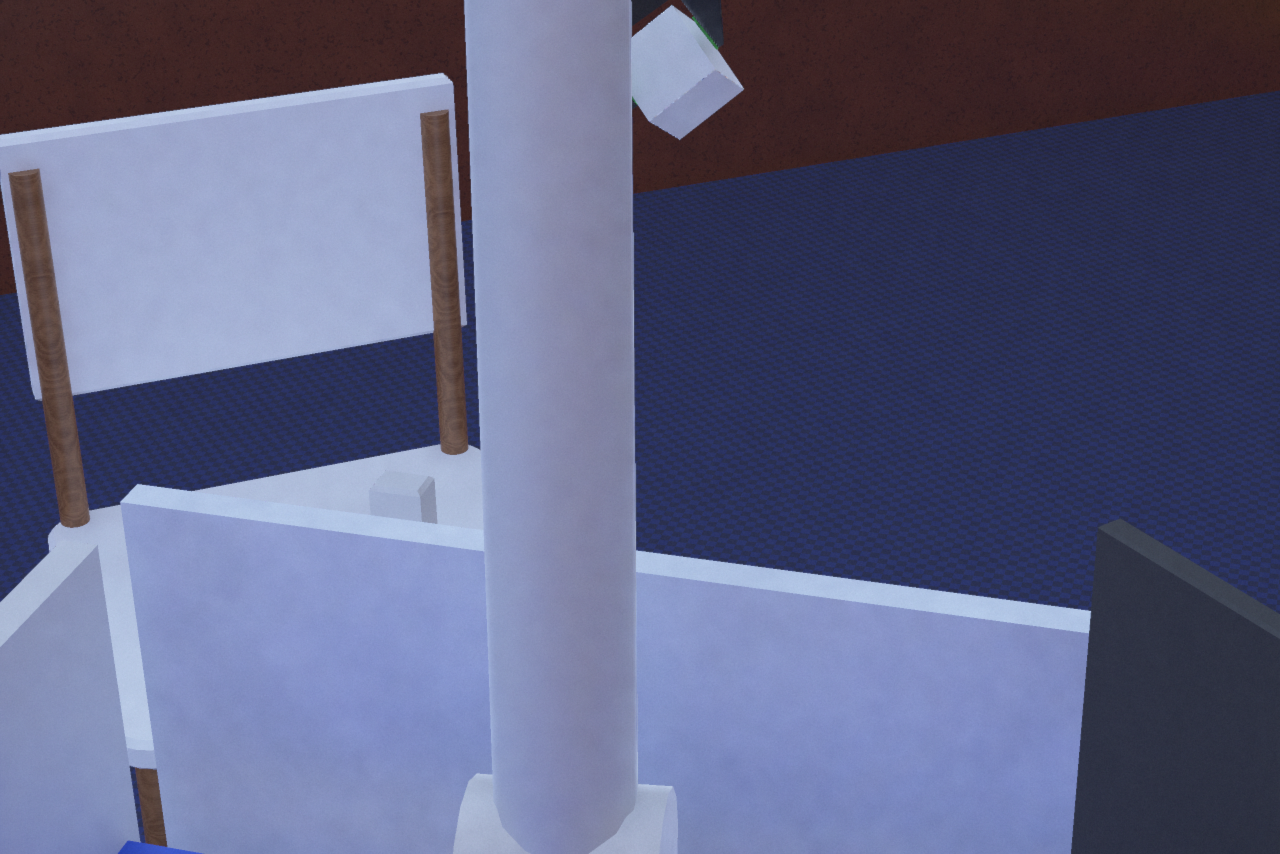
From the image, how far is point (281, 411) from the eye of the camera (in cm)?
349.4

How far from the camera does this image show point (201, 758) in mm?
1324

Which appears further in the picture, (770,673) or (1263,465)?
(1263,465)

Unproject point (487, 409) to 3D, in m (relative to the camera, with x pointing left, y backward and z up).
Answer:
(0.061, -0.957, 0.007)

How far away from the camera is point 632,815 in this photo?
1.033 meters

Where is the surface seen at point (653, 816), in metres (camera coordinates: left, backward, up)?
(-0.006, -1.032, -0.169)

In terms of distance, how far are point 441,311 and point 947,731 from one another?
1.226 m

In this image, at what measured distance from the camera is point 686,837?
1.253 metres

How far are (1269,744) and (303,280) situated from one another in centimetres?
175.3

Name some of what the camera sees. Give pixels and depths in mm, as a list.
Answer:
- block [679, 74]: 1305 mm

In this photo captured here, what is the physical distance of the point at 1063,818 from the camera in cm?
118.0

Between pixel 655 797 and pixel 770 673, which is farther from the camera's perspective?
pixel 770 673

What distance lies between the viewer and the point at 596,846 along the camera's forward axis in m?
1.024

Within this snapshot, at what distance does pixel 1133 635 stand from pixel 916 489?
2636 mm

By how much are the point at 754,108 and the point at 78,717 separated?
3149 millimetres

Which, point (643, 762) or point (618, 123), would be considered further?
point (643, 762)

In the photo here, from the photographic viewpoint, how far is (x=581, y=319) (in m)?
0.928

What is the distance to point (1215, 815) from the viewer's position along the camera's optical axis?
0.621 meters
